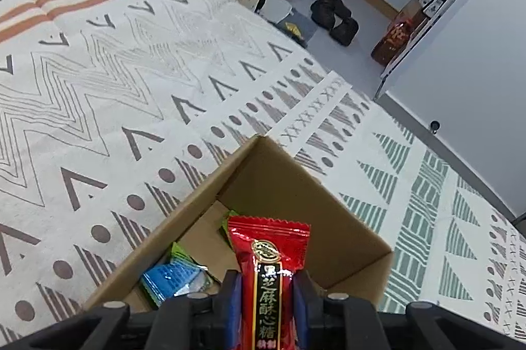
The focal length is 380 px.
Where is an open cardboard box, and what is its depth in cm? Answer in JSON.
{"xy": [339, 215], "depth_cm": 29.9}
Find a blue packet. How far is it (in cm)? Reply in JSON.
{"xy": [170, 279], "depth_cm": 25.9}
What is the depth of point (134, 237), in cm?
29.9
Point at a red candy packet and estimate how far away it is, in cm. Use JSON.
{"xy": [267, 287], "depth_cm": 13.3}
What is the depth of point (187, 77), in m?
0.450
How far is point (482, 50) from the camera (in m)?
1.232
